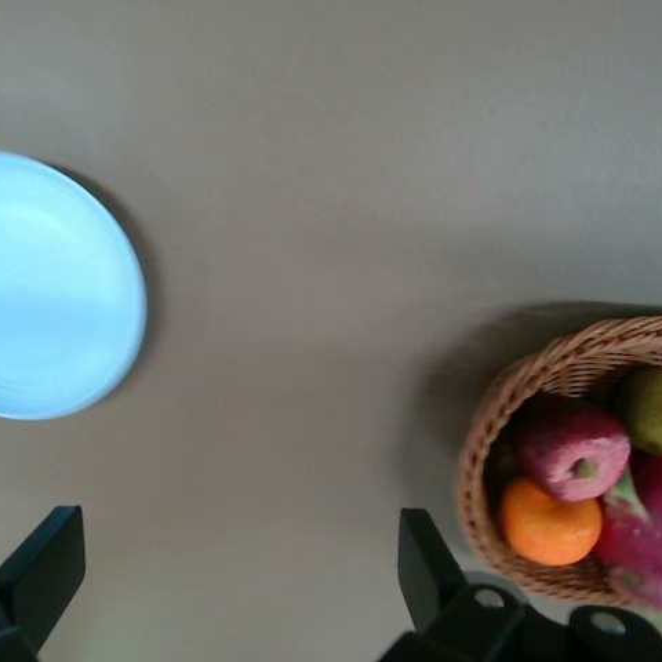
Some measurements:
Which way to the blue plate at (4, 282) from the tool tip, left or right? I'm going with left.
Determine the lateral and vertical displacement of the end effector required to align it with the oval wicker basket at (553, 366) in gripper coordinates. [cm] You'd move 20.3 cm right and 2.4 cm up.
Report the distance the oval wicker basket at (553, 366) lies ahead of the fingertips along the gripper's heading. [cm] 20.8 cm in the pointing direction.
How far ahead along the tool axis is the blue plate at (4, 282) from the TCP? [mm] Still 250 mm.
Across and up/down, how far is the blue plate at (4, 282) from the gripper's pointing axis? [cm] The gripper should go 19.7 cm left and 8.3 cm up.
